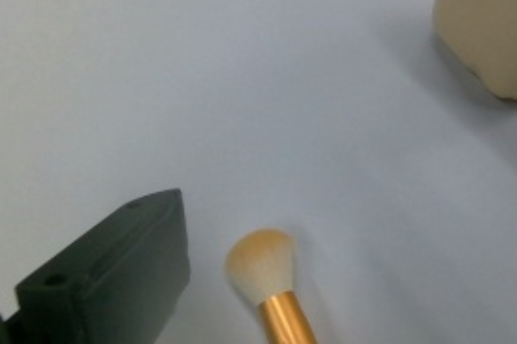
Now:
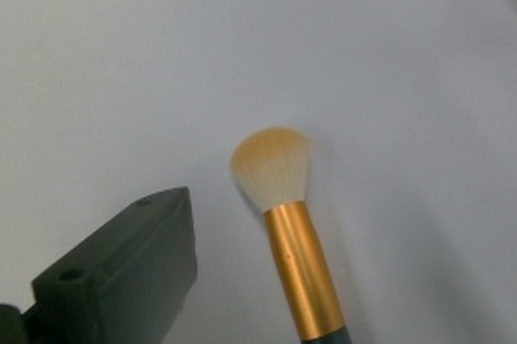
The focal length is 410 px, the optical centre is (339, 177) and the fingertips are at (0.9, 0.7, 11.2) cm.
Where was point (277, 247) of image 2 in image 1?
[272, 335]
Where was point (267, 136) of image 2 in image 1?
[255, 237]
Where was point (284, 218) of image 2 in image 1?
[276, 308]
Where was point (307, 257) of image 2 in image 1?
[300, 343]
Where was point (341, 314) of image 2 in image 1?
out of view
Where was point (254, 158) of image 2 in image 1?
[245, 257]
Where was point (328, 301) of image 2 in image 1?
out of view
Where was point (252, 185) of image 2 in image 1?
[246, 281]
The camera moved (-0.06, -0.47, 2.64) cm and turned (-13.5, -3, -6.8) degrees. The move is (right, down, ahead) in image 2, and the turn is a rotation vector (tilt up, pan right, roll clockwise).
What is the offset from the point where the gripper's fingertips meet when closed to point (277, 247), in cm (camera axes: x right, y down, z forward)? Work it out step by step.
In image 1: (272, 335)
Lens distortion: small
With the camera's turn undone = (272, 335) rotated by (13.5, 3, 6.8) degrees = (286, 224)
Disparity in y = 224 − 247 = -23 px
Pixels from centre = 224 − 177 = 47 px
Depth = (focal length × move down − pixels from centre × move ahead) ÷ disparity = (410 × (-0.47) − 47 × 2.64) ÷ (-23) = (-192.7 − 124.08) ÷ (-23) = -316.78 ÷ (-23) = 13.8 cm
Right of the camera = (x − centre x) × depth ÷ focal length = (277 − 339) × 13.8 ÷ 410 = -2.1 cm
Down from the camera = (y − centre y) × depth ÷ focal length = (247 − 177) × 13.8 ÷ 410 = 2.4 cm
Offset = (right, down, depth) − fingertips = (-2.1, 2.4, 13.8) − (0.9, 0.7, 11.2) = (-3.0, 1.7, 2.6) cm
Is that point where the fingertips would close? no
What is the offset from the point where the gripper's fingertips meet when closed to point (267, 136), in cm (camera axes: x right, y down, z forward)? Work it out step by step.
In image 1: (255, 237)
Lens distortion: small, but there's too little parallax to triangulate reliably
Depth by eye ≈ 14.7 cm
Right of the camera = (x − centre x) × depth ÷ focal length = (267 − 339) × 14.7 ÷ 410 = -2.6 cm
Down from the camera = (y − centre y) × depth ÷ focal length = (136 − 177) × 14.7 ÷ 410 = -1.5 cm
Offset = (right, down, depth) − fingertips = (-2.6, -1.5, 14.7) − (0.9, 0.7, 11.2) = (-3.5, -2.2, 3.5) cm
Is that point where the fingertips would close? no
